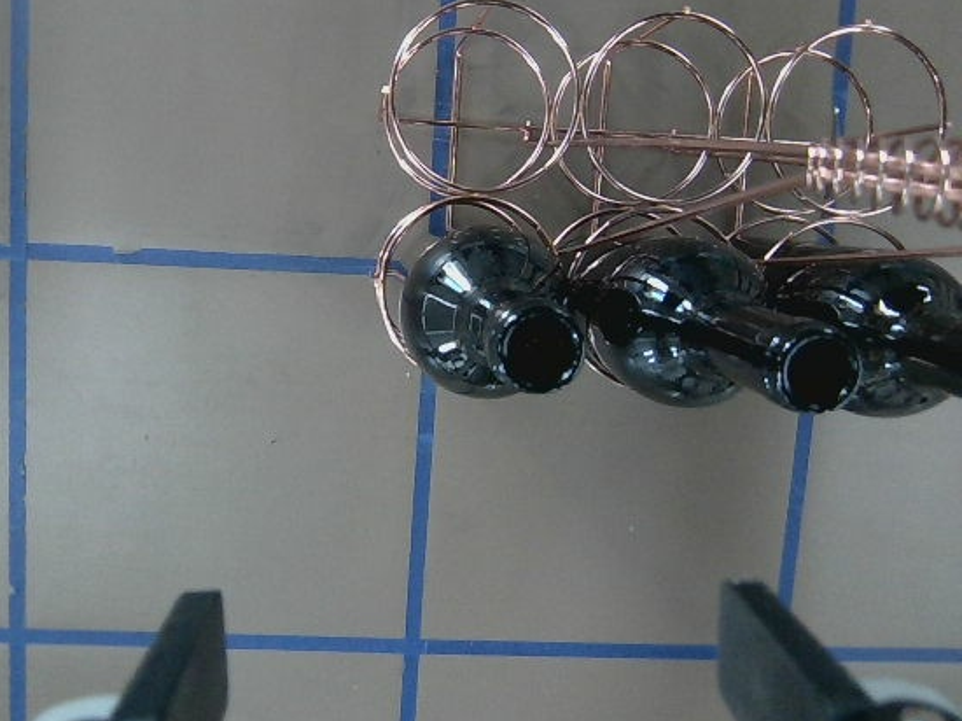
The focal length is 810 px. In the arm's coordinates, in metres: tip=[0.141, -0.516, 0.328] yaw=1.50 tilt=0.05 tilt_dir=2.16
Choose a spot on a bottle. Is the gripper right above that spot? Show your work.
Bottle: pixel (490, 326)
Where the gripper would land: (406, 367)
Error right in the picture ≈ 0.018 m
Error up in the picture ≈ 0.046 m
Picture right, in the arm's axes = (cos(yaw), sin(yaw)) = (cos(1.50), sin(1.50)) = (0.071, 0.997)
Picture up, in the arm's axes = (-sin(yaw), cos(yaw)) = (-0.997, 0.071)
Move = error right * picture right + error up * picture up = 0.018 * (0.071, 0.997) + 0.046 * (-0.997, 0.071) = (-0.045, 0.021) m
Goal = tip + move = (0.141, -0.516) + (-0.045, 0.021) = (0.096, -0.495) m
Distance to move = sqrt((-0.045)^2 + 0.021^2) = 0.050 m
Lined up (within 0.02 m)? 0.050 >= 0.02, so no
